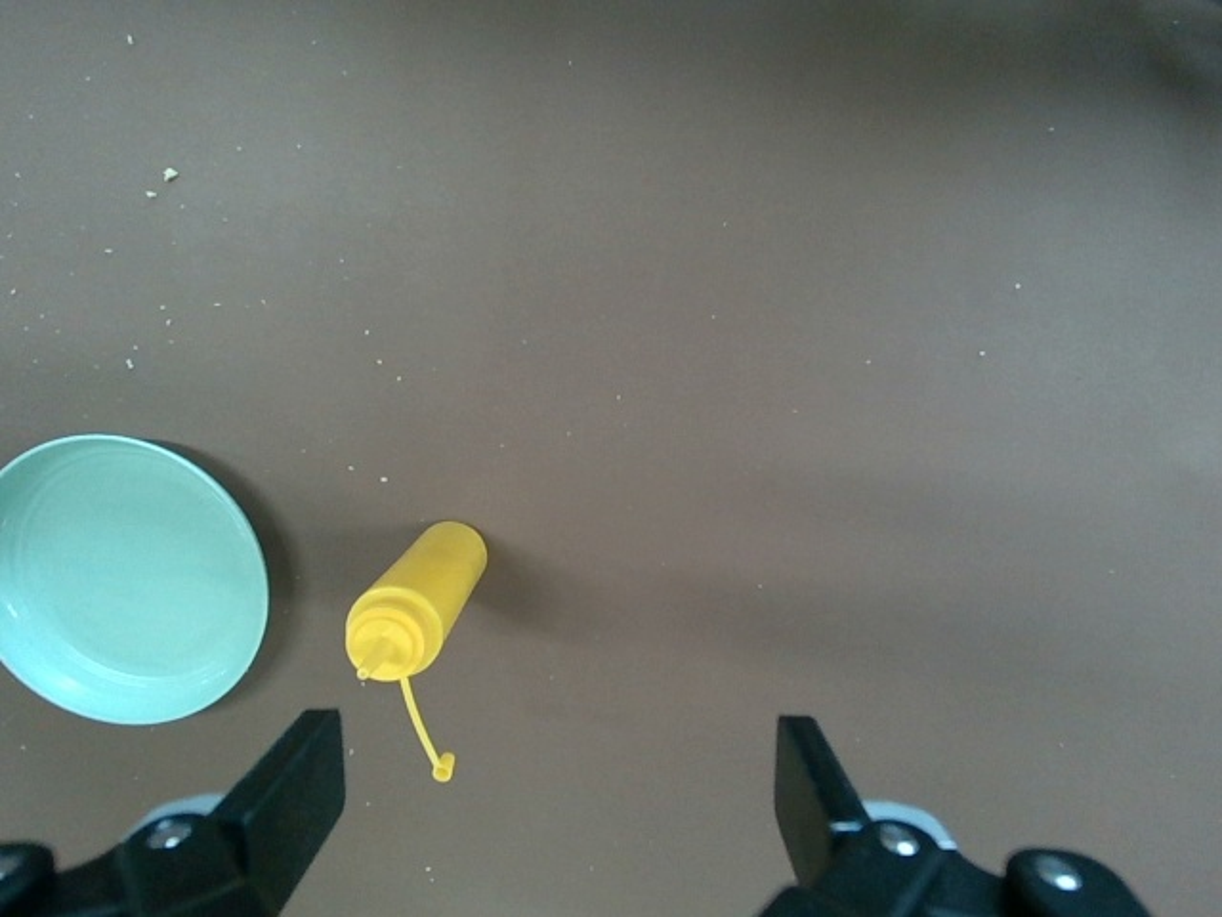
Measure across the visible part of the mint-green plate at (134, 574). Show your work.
Actual span ≈ 19.5 cm
Edge pixels: (134, 440), (134, 723)
Apparent span = 723 - 440 = 283 px
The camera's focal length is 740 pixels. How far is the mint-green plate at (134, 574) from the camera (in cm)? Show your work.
Depth = focal length * actual span / apparent span = 740 * 19.5 / 283 = 51.0 cm
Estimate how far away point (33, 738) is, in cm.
52.8
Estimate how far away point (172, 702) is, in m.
0.499
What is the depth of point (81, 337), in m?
0.474
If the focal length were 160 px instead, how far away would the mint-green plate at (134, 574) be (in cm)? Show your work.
Depth = focal length * actual span / apparent span = 160 * 19.5 / 283 = 11.0 cm
